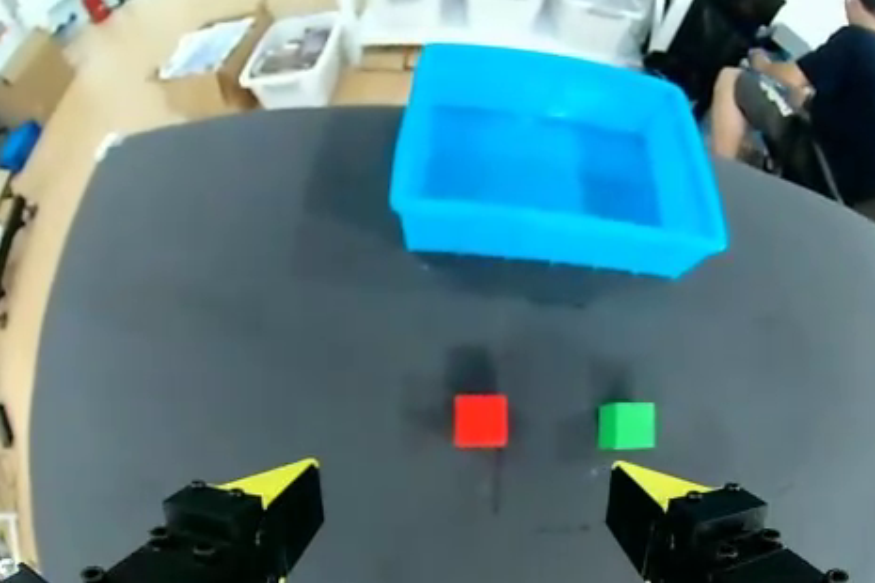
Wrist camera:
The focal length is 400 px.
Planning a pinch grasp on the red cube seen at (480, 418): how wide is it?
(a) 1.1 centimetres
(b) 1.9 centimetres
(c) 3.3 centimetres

(c) 3.3 centimetres

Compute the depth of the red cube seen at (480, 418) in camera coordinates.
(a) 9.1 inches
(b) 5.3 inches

(a) 9.1 inches

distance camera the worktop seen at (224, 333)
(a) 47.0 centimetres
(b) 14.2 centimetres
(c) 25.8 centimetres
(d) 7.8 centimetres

(c) 25.8 centimetres

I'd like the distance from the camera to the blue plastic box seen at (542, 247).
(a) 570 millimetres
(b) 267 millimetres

(b) 267 millimetres

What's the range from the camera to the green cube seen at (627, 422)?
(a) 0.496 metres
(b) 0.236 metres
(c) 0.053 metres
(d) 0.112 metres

(b) 0.236 metres

